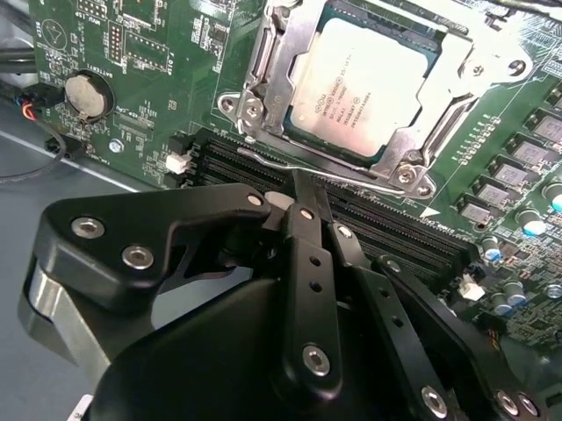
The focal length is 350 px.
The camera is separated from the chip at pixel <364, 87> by 128 millimeters.
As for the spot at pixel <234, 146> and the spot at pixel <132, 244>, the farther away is the spot at pixel <234, 146>.
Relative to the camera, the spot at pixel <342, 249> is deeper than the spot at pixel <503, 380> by 29 millimeters.
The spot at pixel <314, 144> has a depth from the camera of 151 millimeters.
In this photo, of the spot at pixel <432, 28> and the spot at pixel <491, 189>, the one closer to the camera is the spot at pixel <432, 28>.
